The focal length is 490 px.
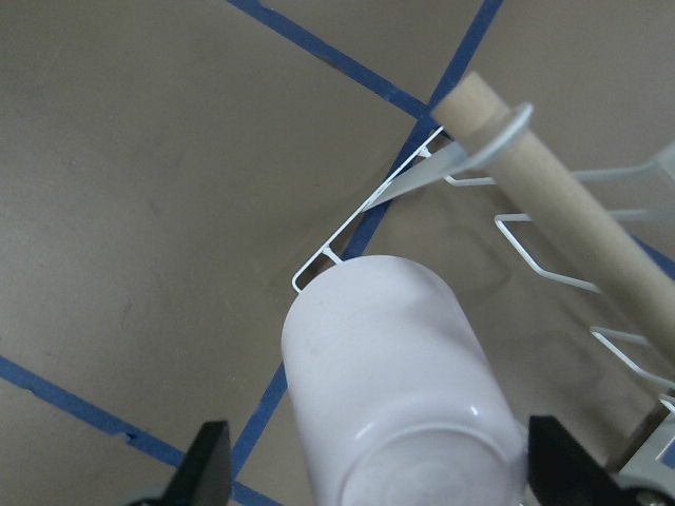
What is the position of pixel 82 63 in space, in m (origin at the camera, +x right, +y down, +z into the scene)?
(-0.140, -0.100, 0.261)

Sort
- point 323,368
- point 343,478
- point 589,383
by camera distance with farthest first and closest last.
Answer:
point 589,383 > point 323,368 > point 343,478

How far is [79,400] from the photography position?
0.26 meters

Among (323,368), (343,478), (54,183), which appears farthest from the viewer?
(54,183)

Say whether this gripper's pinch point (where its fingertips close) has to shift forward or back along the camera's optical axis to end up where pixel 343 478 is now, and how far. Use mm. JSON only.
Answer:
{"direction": "back", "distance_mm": 40}

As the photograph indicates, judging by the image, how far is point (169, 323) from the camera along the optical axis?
26.6 cm

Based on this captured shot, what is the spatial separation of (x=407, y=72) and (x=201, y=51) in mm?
115

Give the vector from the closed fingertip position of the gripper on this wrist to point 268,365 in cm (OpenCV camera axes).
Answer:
(-5.3, 0.4, 11.1)

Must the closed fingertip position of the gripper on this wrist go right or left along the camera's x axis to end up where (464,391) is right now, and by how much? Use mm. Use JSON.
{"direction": "right", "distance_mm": 19}

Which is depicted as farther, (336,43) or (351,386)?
(336,43)

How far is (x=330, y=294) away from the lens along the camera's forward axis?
0.548ft

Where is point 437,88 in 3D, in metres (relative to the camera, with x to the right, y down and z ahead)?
(0.054, -0.093, 0.280)

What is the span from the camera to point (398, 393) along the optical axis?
121mm

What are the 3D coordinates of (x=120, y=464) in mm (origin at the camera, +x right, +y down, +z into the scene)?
(-121, 116, 263)

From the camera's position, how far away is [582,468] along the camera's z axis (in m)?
0.11

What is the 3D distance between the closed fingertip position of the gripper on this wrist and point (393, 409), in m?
0.05

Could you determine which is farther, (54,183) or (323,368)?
(54,183)

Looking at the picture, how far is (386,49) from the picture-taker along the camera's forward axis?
10.89 inches

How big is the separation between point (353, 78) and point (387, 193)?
0.07m

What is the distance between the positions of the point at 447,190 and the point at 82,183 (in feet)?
0.66

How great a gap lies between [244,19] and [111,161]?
0.350 ft

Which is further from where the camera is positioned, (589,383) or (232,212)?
(589,383)

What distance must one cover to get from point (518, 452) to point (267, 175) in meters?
0.20

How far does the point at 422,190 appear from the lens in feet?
0.91

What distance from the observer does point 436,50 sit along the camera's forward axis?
27.9cm

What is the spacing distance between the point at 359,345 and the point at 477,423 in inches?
1.52

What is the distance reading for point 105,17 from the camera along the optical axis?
0.26 m
